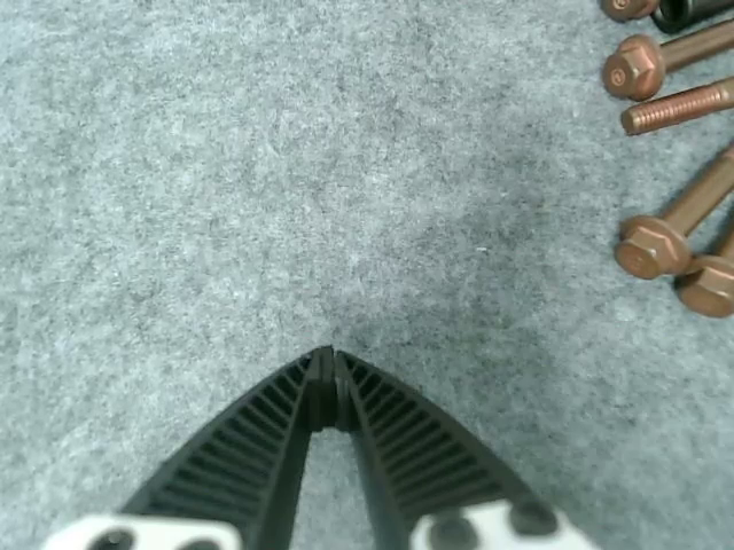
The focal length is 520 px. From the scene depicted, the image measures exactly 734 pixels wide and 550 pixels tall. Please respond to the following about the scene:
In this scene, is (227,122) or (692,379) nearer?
(692,379)

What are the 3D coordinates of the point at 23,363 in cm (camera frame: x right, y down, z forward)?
(-10.6, 2.8, 16.1)

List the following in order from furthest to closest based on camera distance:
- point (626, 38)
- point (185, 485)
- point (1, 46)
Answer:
point (1, 46) > point (626, 38) > point (185, 485)

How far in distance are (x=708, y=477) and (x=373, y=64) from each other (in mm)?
167

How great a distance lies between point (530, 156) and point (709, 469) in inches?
4.20

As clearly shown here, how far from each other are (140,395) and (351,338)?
66mm

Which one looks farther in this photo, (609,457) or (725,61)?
(725,61)

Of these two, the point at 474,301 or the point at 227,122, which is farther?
the point at 227,122

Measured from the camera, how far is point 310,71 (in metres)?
0.187

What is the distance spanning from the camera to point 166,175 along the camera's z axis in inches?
6.99

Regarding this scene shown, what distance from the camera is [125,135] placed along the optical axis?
18.3 cm

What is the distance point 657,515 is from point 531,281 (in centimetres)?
7.3

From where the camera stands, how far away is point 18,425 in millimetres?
156

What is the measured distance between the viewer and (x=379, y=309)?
0.162 m

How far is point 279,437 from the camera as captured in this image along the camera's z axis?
0.100 meters

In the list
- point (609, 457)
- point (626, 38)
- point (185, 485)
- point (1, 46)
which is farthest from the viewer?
point (1, 46)

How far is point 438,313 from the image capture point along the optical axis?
6.32 inches

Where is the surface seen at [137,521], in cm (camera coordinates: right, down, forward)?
(-3.2, 3.5, 7.3)

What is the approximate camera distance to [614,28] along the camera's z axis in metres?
0.187

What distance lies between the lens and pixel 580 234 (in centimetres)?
16.6

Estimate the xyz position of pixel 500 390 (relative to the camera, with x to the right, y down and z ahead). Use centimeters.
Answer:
(4.0, 3.4, 15.3)

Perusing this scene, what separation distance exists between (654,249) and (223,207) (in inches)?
5.23

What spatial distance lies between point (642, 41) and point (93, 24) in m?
0.195
